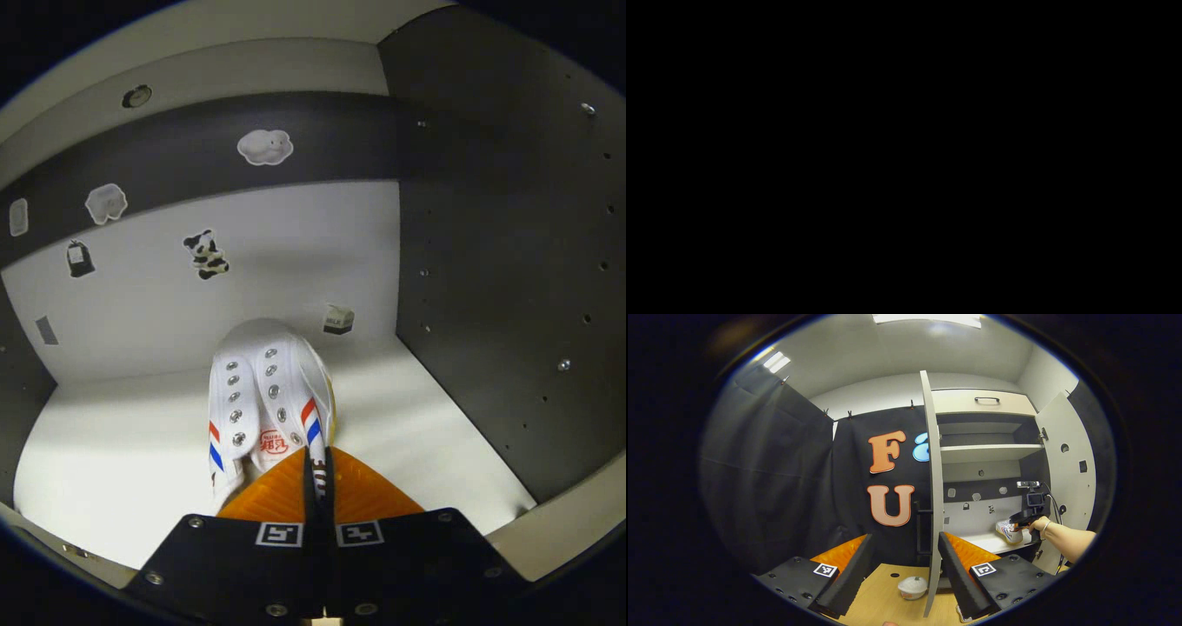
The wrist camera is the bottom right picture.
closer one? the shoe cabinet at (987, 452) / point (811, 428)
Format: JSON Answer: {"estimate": "shoe cabinet at (987, 452)"}
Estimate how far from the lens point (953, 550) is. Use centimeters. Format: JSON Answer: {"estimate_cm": 10.0}
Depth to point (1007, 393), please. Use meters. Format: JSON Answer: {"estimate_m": 0.418}
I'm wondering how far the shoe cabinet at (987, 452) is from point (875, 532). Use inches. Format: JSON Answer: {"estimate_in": 37.8}
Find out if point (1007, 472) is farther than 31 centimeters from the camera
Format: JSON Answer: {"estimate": true}
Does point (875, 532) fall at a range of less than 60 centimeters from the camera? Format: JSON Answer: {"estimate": false}
